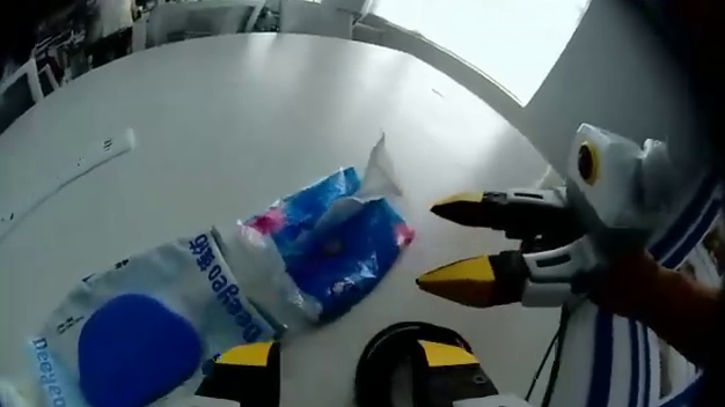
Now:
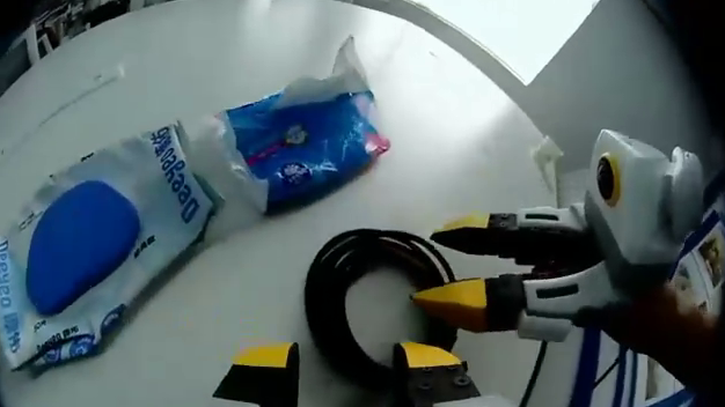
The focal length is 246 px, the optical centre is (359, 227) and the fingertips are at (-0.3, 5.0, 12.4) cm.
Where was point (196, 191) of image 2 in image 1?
[257, 319]
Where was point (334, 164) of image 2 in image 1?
[371, 271]
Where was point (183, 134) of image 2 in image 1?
[222, 242]
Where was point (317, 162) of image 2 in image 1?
[357, 271]
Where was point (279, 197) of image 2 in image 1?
[329, 310]
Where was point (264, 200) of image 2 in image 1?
[316, 316]
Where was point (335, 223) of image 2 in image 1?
[377, 321]
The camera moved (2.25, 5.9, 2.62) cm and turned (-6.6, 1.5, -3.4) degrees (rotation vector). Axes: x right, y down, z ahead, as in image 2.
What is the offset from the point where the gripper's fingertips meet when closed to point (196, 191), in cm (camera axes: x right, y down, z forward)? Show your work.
In image 1: (257, 319)
Lens distortion: too large to triangulate
Estimated depth: about 13.4 cm
Right of the camera: about -10.7 cm
Down from the camera: about -2.4 cm
From the fingertips = (right, down, depth) - fingertips = (-10.7, -2.4, 13.4) - (-0.3, 5.0, 12.4) = (-10.4, -7.4, 1.0) cm
Would closing now pinch that exact spot? no
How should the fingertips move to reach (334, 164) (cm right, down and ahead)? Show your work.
In image 1: (371, 271)
Lens distortion: small
Corrected for the turn = (371, 271) rotated by (6.6, -1.5, 3.4) degrees = (363, 243)
Shift in y = 243 - 164 = 79 px
Pixels from centre = 243 - 227 = 16 px
Depth = (focal length * move down - pixels from centre * move ahead) / shift = (246 * 5.9 - 16 * 2.62) / 79 = (1451.4 - 41.92) / 79 = 1409.48 / 79 = 17.8 cm
Right of the camera: about -1.9 cm
Down from the camera: about -4.7 cm
From the fingertips = (right, down, depth) - fingertips = (-1.9, -4.7, 17.8) - (-0.3, 5.0, 12.4) = (-1.6, -9.7, 5.4) cm
Would closing now pinch that exact spot? no
